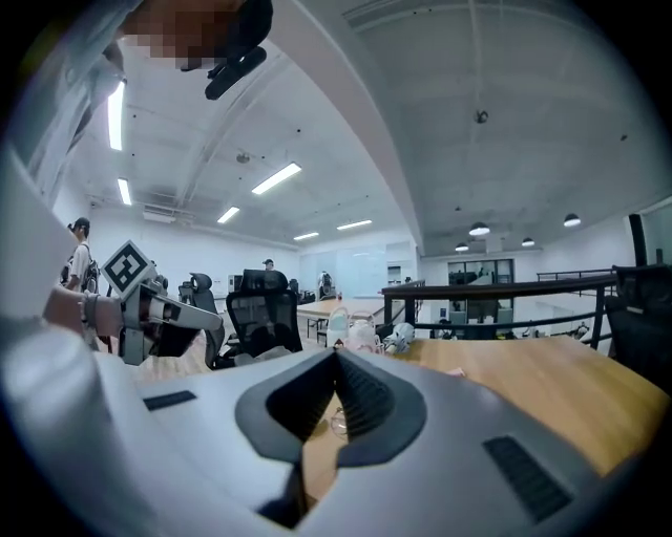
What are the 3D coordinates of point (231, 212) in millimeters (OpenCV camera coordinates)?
(-2810, -1471, 3495)

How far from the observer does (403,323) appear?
2.460ft

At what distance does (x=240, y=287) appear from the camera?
90.3 centimetres

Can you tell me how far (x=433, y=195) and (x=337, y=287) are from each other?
433.2 cm

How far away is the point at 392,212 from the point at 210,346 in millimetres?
5885

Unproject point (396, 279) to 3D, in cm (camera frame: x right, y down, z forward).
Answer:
(206.0, 39.1, 549.8)

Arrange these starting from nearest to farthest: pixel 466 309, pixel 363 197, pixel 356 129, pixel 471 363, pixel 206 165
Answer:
pixel 471 363, pixel 356 129, pixel 206 165, pixel 363 197, pixel 466 309

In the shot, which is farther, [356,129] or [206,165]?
[206,165]

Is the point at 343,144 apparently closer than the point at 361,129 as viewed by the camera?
No

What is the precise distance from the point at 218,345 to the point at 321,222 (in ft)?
18.837

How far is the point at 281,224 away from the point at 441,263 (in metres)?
6.895

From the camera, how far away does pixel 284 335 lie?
1031 mm

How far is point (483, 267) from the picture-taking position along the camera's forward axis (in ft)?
16.283

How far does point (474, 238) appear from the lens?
5.040 meters

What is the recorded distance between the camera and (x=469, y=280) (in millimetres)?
5160

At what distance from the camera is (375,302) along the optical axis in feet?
6.747

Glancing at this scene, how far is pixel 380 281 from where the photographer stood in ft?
17.954

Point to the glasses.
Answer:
(338, 421)
